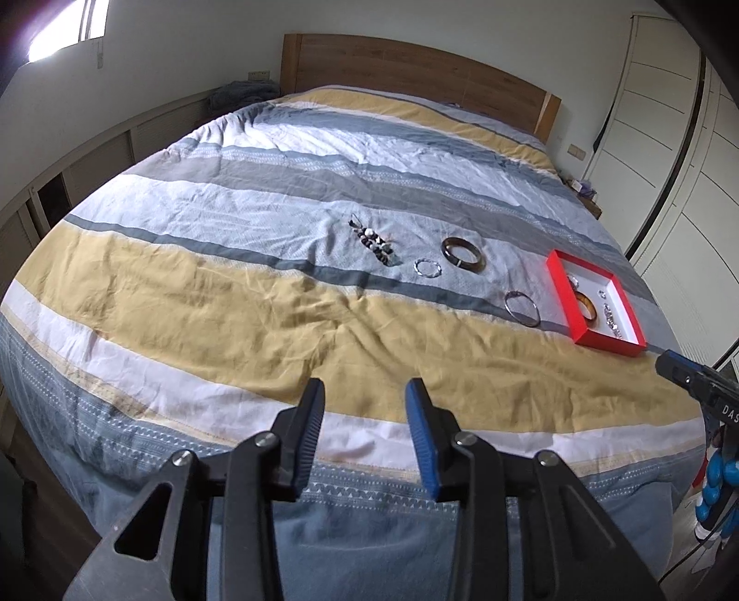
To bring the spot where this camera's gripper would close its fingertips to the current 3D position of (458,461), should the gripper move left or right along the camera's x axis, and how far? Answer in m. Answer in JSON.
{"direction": "right", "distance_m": 0.026}

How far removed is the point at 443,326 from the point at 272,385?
208mm

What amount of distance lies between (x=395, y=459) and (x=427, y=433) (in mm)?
175

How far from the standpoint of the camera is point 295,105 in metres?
1.109

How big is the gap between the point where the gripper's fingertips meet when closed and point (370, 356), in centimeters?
15.8

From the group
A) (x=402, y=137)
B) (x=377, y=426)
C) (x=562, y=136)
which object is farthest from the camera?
(x=562, y=136)

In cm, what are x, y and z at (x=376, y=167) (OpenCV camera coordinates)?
(2.7, -36.2, 65.0)

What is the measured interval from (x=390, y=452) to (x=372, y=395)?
5.9 centimetres

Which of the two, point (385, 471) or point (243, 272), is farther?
point (243, 272)

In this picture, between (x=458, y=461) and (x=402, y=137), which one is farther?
(x=402, y=137)

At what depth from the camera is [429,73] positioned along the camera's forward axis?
126.9 cm

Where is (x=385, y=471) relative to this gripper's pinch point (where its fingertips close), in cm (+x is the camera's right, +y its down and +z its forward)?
(1.7, 10.5, 8.9)

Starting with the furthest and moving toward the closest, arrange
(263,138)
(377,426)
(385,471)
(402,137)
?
(402,137), (263,138), (377,426), (385,471)

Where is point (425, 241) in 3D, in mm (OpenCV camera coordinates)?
(99, -116, 455)

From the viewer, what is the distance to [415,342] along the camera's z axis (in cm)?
31.6

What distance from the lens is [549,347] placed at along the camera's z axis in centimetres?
34.8

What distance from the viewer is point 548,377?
0.309 m

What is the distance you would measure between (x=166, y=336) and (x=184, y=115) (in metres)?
1.747

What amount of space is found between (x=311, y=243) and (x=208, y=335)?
197 millimetres

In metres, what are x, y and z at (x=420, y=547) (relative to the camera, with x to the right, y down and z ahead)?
(0.043, 0.185, 0.163)

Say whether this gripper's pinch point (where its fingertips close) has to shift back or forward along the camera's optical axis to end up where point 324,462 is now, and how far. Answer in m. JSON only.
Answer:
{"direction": "forward", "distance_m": 0.089}

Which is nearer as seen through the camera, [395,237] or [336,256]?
[336,256]

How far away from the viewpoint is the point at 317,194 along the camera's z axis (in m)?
0.505

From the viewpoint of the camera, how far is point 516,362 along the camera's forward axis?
31.6cm

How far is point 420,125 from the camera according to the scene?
1132 mm

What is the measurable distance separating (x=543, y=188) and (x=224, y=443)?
1.294 meters

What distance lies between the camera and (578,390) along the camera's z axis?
30.6 cm
